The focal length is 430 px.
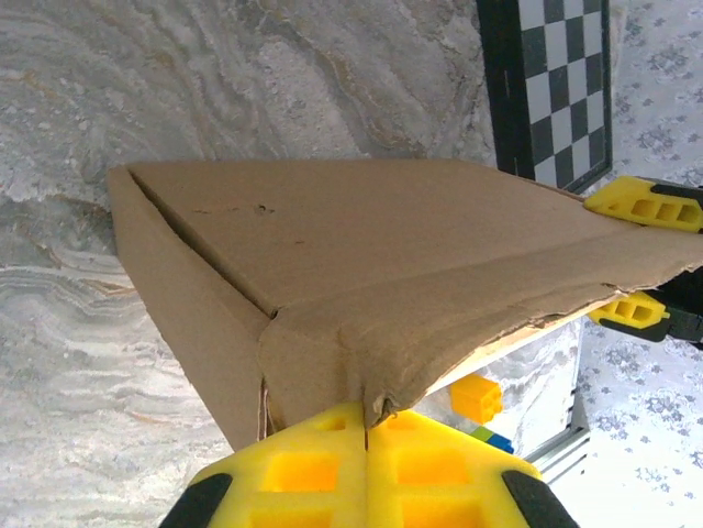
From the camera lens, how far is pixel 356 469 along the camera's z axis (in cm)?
6.4

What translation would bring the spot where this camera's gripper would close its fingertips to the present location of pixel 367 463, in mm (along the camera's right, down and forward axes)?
(0, -5, -28)

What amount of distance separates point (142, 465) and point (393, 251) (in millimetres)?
213

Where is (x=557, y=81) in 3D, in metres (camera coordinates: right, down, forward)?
(0.196, -0.178, 0.417)

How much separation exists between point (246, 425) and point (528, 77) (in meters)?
0.38

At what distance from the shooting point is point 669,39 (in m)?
0.63

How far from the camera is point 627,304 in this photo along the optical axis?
28.3cm

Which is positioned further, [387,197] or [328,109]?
[328,109]

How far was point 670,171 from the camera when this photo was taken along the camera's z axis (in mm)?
636

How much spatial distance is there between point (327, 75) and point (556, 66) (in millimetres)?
249

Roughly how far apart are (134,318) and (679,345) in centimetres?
72.3

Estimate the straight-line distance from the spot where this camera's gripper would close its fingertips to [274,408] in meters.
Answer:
0.03

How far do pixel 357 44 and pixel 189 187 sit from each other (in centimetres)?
18.6

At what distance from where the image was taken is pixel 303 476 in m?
0.07

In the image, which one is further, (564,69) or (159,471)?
(564,69)

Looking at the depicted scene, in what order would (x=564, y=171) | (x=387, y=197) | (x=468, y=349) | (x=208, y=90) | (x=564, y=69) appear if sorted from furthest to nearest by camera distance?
(x=564, y=171)
(x=564, y=69)
(x=208, y=90)
(x=387, y=197)
(x=468, y=349)

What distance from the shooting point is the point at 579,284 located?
0.454ft

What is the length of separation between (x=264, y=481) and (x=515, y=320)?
2.78 inches

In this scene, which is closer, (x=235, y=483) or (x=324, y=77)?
(x=235, y=483)

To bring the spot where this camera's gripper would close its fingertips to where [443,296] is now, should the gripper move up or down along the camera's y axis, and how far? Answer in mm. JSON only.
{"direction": "up", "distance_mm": 26}

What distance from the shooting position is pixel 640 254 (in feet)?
0.61

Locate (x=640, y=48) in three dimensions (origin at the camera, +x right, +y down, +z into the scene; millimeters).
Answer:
(440, -334, 660)

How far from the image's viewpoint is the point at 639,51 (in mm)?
661

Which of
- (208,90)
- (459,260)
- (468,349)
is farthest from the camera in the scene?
(208,90)

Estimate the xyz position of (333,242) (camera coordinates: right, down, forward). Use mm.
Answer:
(-8, -8, 149)

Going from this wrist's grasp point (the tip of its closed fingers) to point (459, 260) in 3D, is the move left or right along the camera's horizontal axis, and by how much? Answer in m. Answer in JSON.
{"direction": "right", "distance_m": 0.033}

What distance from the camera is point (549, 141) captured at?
0.42 metres
